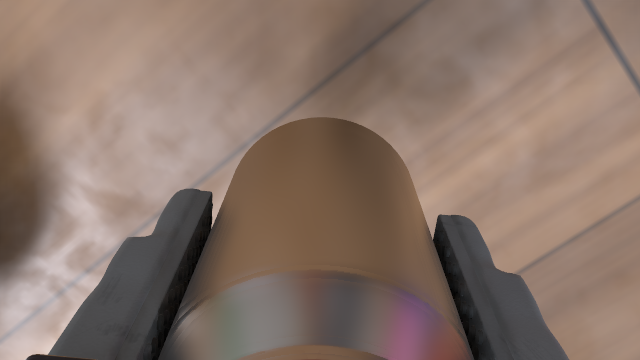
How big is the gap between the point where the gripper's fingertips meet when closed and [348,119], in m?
0.093

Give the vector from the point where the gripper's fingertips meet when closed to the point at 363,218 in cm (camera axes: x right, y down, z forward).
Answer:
(0.8, -0.7, -4.5)

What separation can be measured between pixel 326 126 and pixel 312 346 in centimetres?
9.4

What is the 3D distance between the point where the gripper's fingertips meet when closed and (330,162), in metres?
0.028

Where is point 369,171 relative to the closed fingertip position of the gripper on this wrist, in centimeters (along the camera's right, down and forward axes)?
(1.2, -1.7, -1.8)

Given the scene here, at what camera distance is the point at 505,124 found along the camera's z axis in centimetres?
24.6

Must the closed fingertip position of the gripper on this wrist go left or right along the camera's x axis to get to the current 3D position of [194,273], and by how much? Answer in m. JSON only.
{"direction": "left", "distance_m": 0.028}

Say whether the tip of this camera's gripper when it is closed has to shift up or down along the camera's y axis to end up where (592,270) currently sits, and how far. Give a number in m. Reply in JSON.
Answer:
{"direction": "down", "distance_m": 0.028}

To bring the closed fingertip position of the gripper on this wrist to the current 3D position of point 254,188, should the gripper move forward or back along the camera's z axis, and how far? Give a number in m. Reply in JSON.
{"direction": "back", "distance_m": 0.024}

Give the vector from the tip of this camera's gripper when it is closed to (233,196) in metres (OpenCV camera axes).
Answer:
(-0.023, -0.011, -0.016)

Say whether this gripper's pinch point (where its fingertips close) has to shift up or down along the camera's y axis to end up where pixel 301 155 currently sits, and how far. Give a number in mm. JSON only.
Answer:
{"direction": "up", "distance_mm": 21}

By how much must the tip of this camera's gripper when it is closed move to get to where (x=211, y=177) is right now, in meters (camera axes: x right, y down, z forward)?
(-0.049, -0.016, 0.094)

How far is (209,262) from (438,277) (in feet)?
0.152

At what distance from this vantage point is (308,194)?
0.126 metres

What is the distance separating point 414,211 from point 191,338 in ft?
0.218

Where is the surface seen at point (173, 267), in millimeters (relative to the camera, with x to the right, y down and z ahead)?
(-31, 18, 121)

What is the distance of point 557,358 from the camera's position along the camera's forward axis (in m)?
0.105

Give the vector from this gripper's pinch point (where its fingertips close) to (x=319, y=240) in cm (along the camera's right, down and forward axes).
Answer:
(-0.1, -0.4, -5.7)

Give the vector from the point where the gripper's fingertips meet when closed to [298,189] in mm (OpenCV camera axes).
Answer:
(-5, -13, -34)

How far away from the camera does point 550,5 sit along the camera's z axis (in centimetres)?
22.7
